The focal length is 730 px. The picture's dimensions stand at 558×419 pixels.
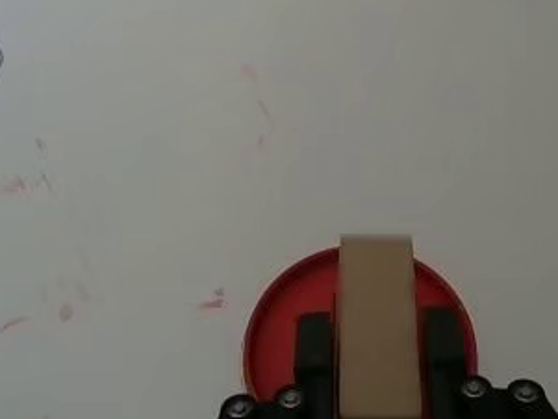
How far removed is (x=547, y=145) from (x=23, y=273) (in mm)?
176

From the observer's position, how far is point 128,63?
0.271 m

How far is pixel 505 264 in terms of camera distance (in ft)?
0.735

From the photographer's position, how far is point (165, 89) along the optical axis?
0.265 meters

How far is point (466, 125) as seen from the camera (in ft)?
0.815

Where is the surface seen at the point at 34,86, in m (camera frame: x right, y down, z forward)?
(-0.087, -0.045, 0.270)

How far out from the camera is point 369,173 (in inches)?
9.58

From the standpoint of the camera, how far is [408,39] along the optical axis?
0.267 meters

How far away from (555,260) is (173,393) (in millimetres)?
121

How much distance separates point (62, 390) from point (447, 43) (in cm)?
17.4

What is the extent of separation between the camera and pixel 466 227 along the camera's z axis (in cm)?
23.1

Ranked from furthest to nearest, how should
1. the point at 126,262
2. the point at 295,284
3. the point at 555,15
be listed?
1. the point at 555,15
2. the point at 126,262
3. the point at 295,284

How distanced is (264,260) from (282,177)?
30mm

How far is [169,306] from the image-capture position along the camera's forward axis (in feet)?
0.751

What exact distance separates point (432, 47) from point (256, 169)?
81 mm

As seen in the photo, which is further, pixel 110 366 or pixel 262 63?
pixel 262 63

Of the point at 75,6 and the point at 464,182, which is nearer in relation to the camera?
the point at 464,182

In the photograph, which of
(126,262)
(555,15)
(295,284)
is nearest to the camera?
(295,284)

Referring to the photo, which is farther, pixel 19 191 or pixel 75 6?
pixel 75 6

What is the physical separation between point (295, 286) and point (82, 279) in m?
0.069

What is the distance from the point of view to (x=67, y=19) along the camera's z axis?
0.929 feet

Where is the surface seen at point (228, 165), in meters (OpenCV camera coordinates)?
(-0.016, -0.015, 0.249)

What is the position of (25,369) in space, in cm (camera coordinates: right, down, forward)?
(-7.3, 4.6, 22.5)
